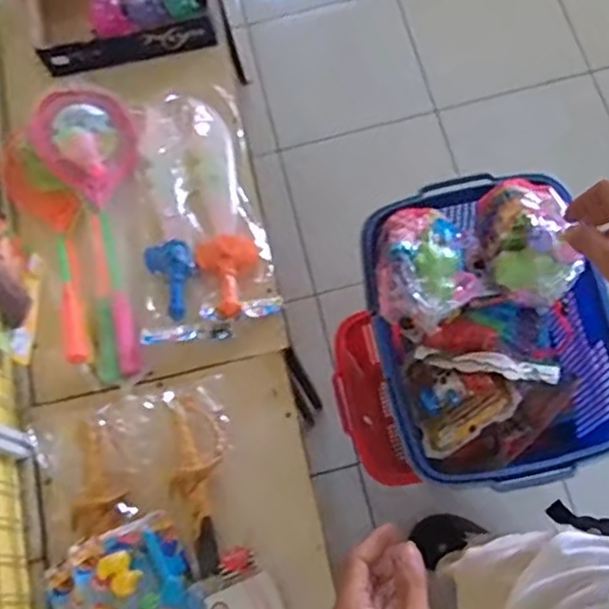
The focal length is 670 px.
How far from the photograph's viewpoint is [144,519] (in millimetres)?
941

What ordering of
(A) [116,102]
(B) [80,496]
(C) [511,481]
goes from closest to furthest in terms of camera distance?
(C) [511,481] < (B) [80,496] < (A) [116,102]

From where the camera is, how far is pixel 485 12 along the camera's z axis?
1706 mm

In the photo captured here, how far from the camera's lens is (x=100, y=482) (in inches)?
39.04

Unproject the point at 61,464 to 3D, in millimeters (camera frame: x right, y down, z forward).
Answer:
(-351, 239, 1016)

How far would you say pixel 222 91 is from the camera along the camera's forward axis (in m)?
1.271

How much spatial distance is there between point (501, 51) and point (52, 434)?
1353 millimetres

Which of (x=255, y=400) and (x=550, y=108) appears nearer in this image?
(x=255, y=400)

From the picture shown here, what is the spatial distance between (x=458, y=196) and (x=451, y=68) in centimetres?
92.8

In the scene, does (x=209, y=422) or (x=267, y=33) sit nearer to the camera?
(x=209, y=422)

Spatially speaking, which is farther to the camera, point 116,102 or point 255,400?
point 116,102

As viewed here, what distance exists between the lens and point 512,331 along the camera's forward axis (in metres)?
0.852

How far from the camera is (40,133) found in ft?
4.014

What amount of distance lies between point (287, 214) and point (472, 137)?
500 millimetres

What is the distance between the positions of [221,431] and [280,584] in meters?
0.240

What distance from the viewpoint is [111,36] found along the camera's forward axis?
1.306m

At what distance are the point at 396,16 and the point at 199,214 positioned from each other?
0.956 metres

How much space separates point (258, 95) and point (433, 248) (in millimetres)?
1083

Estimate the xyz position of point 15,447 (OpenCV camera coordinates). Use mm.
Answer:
(-408, 209, 1002)

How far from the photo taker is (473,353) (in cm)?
80.8

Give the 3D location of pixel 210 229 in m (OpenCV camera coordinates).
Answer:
(-0.148, -0.117, 1.149)

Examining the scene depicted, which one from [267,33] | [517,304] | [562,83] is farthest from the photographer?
[267,33]

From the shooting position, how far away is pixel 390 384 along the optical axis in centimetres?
82.7
